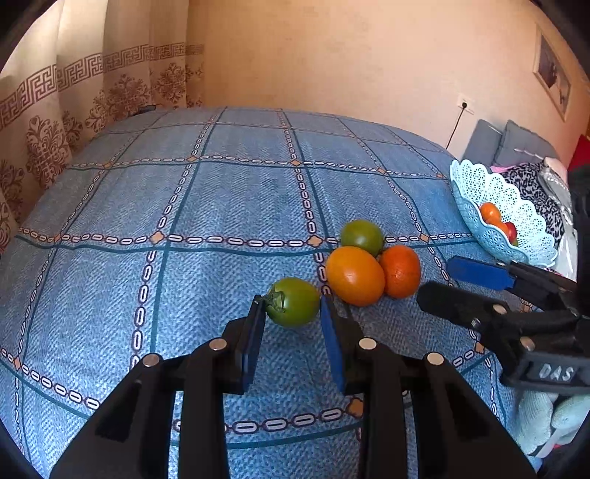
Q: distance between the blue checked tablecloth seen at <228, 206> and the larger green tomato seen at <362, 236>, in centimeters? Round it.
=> 12 cm.
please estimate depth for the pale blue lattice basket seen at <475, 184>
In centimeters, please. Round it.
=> 28 cm.
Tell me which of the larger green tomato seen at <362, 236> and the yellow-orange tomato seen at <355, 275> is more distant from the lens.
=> The larger green tomato.
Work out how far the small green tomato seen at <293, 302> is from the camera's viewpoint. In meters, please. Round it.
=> 0.11 m.
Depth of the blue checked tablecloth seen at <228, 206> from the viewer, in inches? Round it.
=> 8 in.
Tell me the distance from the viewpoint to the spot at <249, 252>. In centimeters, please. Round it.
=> 17 cm.
